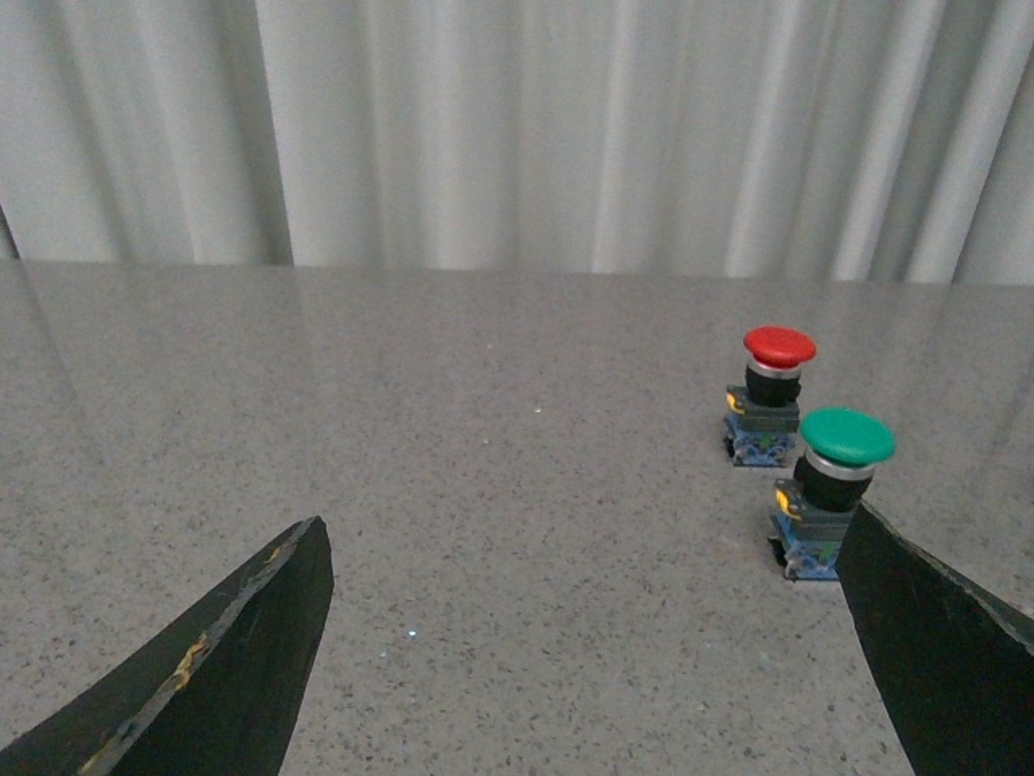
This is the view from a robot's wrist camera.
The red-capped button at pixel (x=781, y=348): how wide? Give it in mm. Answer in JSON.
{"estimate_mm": 38}

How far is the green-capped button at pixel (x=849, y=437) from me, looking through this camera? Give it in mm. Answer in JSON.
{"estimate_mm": 270}

